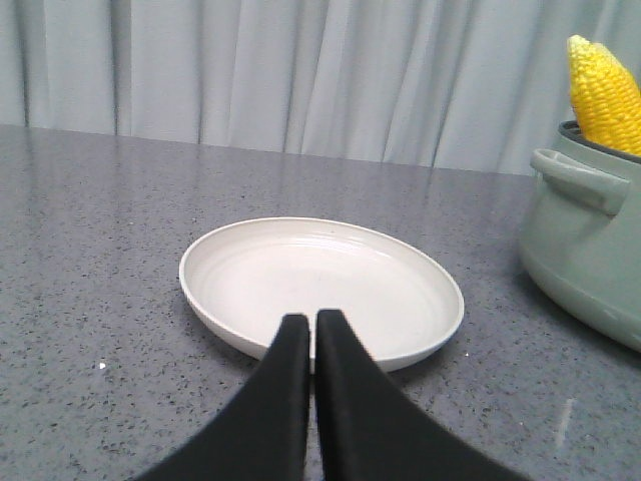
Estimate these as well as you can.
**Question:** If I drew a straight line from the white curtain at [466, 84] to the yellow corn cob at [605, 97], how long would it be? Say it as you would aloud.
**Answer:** Four hundred twenty-one millimetres.

